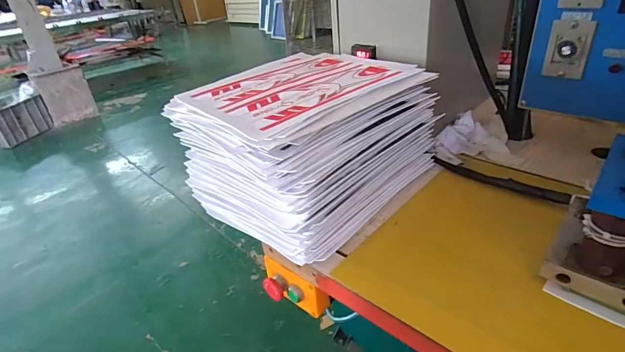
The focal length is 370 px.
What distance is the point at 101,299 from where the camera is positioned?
1510 mm

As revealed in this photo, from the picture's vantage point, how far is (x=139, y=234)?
1925 millimetres

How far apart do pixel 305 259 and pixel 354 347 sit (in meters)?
0.889

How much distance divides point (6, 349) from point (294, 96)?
1.538 metres

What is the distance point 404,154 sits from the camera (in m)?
0.588

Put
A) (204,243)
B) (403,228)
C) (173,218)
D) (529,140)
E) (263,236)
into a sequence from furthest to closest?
(173,218) → (204,243) → (529,140) → (403,228) → (263,236)

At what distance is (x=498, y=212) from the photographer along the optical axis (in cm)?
55.2

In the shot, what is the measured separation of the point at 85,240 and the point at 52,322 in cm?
56.8

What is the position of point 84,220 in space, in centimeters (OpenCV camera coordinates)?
(-126.7, 24.6, 204.7)

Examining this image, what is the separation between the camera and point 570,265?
402mm

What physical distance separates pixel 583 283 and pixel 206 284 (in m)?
1.439

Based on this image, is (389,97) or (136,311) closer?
(389,97)

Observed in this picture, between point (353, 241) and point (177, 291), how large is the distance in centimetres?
125.8

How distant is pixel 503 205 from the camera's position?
56.1 centimetres

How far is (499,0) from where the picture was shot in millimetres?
827

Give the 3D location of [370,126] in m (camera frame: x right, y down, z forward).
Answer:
(0.083, -0.070, 0.525)

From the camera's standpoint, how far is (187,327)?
140.0 centimetres

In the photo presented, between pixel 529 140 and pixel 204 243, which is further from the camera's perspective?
pixel 204 243

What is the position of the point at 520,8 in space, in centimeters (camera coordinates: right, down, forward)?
(39.5, -31.8, 70.1)

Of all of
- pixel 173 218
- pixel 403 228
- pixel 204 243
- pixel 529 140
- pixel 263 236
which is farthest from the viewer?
pixel 173 218

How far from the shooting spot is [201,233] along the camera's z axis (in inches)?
75.04

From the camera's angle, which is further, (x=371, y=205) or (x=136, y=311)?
(x=136, y=311)

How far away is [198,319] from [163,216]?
835 millimetres
